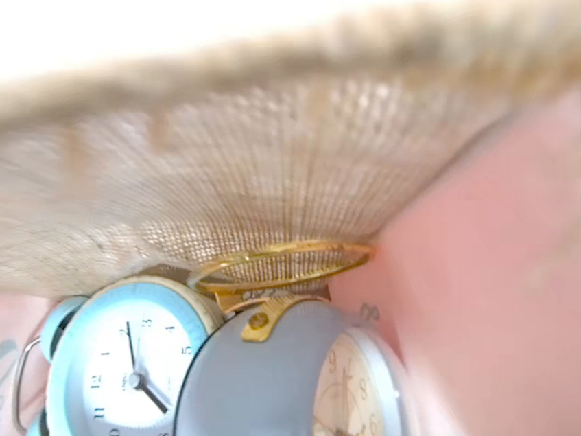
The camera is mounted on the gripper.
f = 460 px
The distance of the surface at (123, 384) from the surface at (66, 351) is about 0.026 m.
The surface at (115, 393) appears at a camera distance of 0.170 m.
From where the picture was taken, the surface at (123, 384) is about 0.170 m away.
